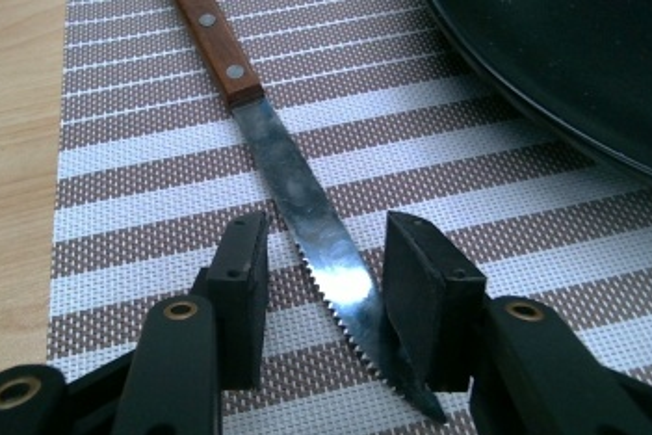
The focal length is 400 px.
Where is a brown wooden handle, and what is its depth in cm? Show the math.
Pixel: (223, 56)
Opposite edges: (202, 56), (235, 39)
Span in pixels = sqrt((235 - 202)**2 + (56 - 39)**2) = 37 px
Real span ~ 1.3 cm
Depth = focal length * real span / span in pixels = 400 * 1.3 / 37 = 14.1 cm
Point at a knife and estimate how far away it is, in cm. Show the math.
Pixel: (337, 264)
Opposite edges: (286, 224), (328, 200)
Span in pixels = sqrt((328 - 286)**2 + (224 - 200)**2) = 48 px
Real span ~ 1.4 cm
Depth = focal length * real span / span in pixels = 400 * 1.4 / 48 = 11.7 cm
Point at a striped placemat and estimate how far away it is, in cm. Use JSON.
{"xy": [418, 145], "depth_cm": 13.1}
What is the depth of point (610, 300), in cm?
10.8
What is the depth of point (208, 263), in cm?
11.6
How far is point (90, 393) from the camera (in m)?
0.063
